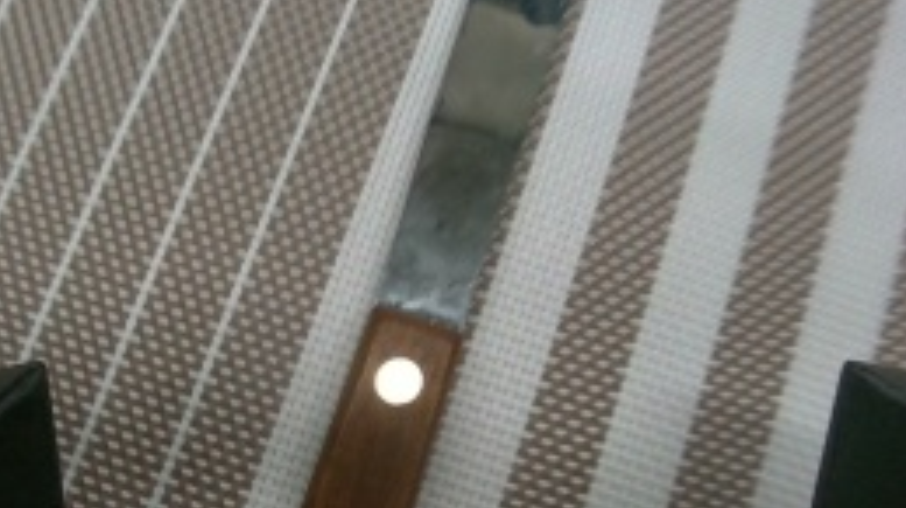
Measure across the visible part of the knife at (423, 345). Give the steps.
Actual size ≈ 1.2 cm
Edge pixels: (367, 327), (457, 356)
Apparent size = √((457 - 367)² + (356 - 327)²) = 95 px
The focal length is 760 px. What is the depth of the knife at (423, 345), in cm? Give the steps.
Distance = focal length · actual size / apparent size = 760 · 1.2 / 95 = 9.6 cm
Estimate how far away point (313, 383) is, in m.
0.110
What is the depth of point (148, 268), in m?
0.112
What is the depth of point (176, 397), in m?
0.109
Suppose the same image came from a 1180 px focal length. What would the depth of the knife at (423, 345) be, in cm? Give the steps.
Distance = focal length · actual size / apparent size = 1180 · 1.2 / 95 = 14.9 cm
